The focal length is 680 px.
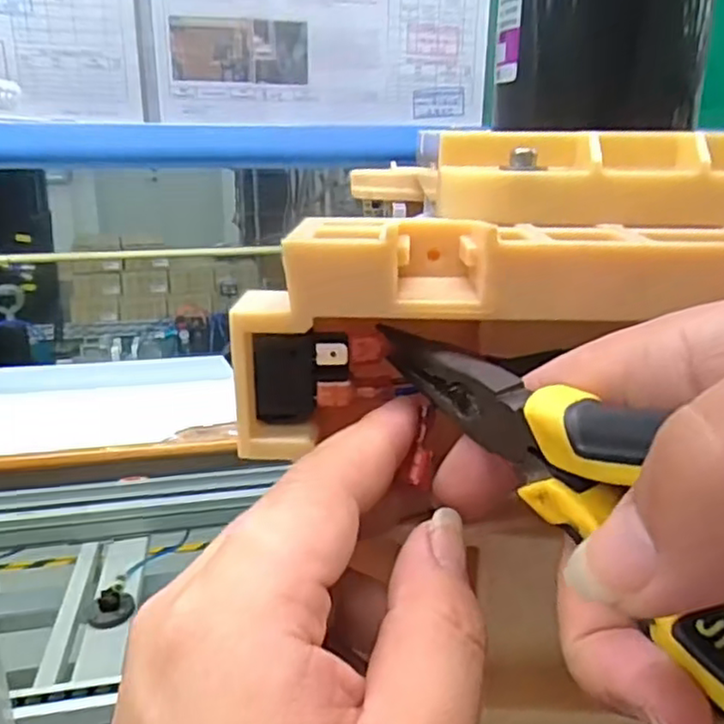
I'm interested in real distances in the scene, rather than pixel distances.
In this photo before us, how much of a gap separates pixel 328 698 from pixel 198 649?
0.028 meters

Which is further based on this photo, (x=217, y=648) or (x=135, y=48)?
(x=135, y=48)

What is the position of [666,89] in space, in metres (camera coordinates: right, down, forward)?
(0.128, -0.114, 0.287)

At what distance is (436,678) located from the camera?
0.144 m

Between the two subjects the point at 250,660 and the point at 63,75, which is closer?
the point at 250,660

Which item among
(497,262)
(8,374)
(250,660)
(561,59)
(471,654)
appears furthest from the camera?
(8,374)

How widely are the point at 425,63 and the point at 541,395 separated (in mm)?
529

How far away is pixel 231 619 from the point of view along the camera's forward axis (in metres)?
0.133

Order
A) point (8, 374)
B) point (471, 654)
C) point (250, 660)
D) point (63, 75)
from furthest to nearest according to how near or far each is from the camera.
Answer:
1. point (8, 374)
2. point (63, 75)
3. point (471, 654)
4. point (250, 660)

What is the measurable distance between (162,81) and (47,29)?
9.4 cm

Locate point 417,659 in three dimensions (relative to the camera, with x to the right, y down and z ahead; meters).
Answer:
(0.012, 0.064, 0.146)

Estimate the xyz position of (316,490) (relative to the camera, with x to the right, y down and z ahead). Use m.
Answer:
(-0.011, 0.030, 0.157)

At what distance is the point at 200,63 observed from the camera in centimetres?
57.8

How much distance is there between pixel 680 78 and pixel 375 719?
0.272m

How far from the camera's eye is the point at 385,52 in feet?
1.976

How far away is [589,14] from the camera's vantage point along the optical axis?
0.925 ft

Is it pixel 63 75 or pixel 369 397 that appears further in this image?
pixel 63 75

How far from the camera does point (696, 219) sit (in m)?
0.209

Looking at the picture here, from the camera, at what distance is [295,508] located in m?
0.153

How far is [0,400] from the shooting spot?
0.859 metres

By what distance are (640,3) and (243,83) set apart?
1.288ft

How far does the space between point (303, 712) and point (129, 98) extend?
0.566m

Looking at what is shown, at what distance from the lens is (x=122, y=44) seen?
0.564m
